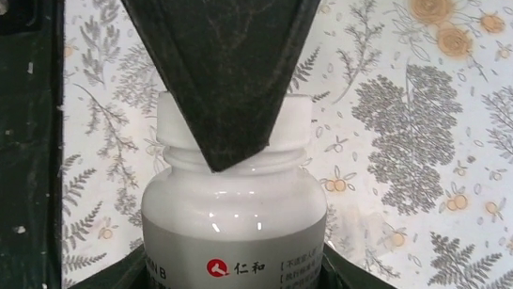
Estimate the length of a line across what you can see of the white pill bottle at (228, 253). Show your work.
Actual size ≈ 4.5 cm
Endpoints: (145, 252), (321, 255)
Size in the image = √((321 - 145)² + (255 - 252)²) = 176 px
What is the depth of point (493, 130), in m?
0.301
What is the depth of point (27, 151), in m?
0.321
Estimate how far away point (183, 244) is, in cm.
8.4
